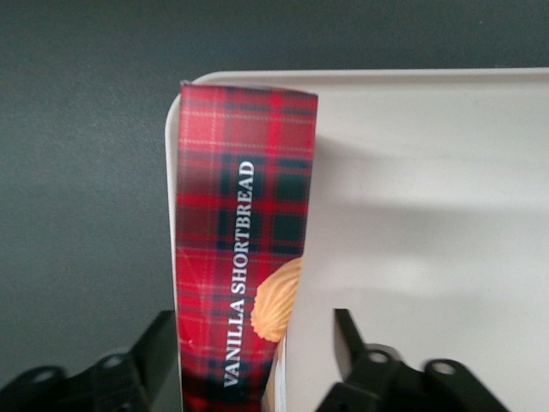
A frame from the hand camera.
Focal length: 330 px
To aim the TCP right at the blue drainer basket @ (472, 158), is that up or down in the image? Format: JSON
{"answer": null}

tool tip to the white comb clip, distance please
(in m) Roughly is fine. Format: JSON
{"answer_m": null}

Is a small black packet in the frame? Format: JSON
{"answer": false}

